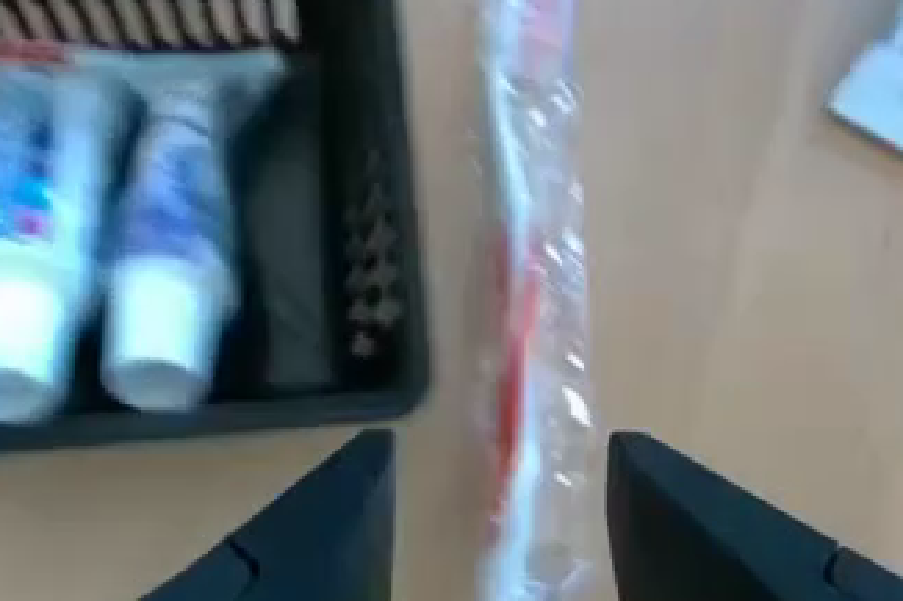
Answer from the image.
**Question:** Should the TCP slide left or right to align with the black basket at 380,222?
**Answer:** Left.

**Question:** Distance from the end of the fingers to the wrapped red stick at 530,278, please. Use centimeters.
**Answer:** 9.6 centimeters.

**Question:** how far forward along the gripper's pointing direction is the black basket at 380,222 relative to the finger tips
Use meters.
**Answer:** 0.061 meters.

